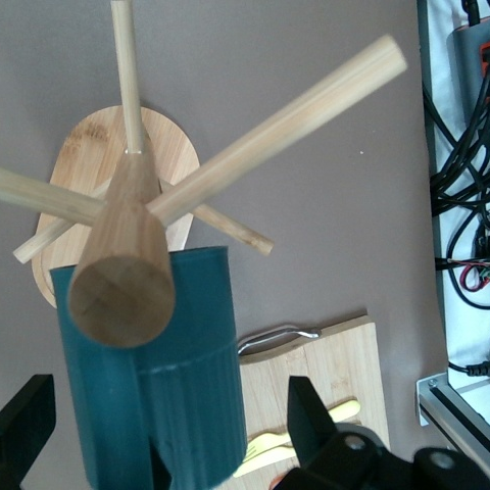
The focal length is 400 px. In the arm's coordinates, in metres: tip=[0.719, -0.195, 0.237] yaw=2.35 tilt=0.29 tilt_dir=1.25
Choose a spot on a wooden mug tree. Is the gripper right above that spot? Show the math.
Wooden mug tree: pixel (121, 300)
Going straight down, the gripper lands at: (171, 398)
Offset right in the picture: about -0.012 m
Offset up in the picture: about 0.075 m
Picture right, in the arm's axes = (cos(yaw), sin(yaw)) = (cos(2.35), sin(2.35)) = (-0.703, 0.711)
Picture up, in the arm's axes = (-sin(yaw), cos(yaw)) = (-0.711, -0.703)
Move = offset right * picture right + offset up * picture up = -0.012 * (-0.703, 0.711) + 0.075 * (-0.711, -0.703) = (-0.045, -0.061) m
Target = tip + move = (0.719, -0.195) + (-0.045, -0.061) = (0.674, -0.256) m
Length of the move = sqrt((-0.045)^2 + (-0.061)^2) = 0.076 m
Lined up (within 0.02 m)? 0.076 >= 0.02, so no
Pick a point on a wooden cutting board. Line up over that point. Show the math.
Wooden cutting board: pixel (339, 361)
Going straight down, the gripper lands at: (171, 398)
Offset right in the picture: about 0.205 m
Offset up in the picture: about -0.164 m, after correcting for the viewing angle (in raw pixels, the point is above the landing spot)
Picture right, in the arm's axes = (cos(yaw), sin(yaw)) = (cos(2.35), sin(2.35)) = (-0.703, 0.711)
Picture up, in the arm's axes = (-sin(yaw), cos(yaw)) = (-0.711, -0.703)
Move = offset right * picture right + offset up * picture up = 0.205 * (-0.703, 0.711) + (-0.164) * (-0.711, -0.703) = (-0.028, 0.261) m
Target = tip + move = (0.719, -0.195) + (-0.028, 0.261) = (0.691, 0.066) m
Length of the move = sqrt((-0.028)^2 + 0.261^2) = 0.262 m
Lined up already (within 0.02 m)? 0.262 >= 0.02, so no
